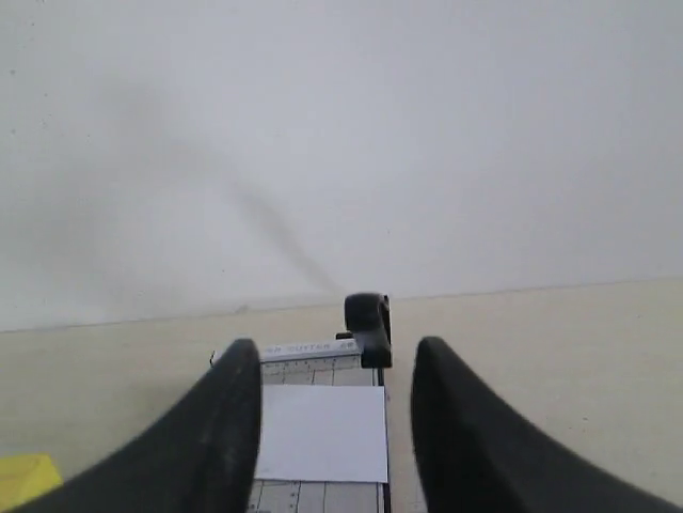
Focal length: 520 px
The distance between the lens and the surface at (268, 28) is 543 millimetres.
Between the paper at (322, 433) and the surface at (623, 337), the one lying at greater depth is the surface at (623, 337).
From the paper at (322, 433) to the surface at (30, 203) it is 467 millimetres.
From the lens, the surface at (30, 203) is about 653 millimetres away.
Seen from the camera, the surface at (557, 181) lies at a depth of 605 millimetres.
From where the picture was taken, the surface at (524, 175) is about 604 millimetres away.
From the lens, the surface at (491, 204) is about 622 millimetres away.
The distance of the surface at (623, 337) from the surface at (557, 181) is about 183 millimetres.
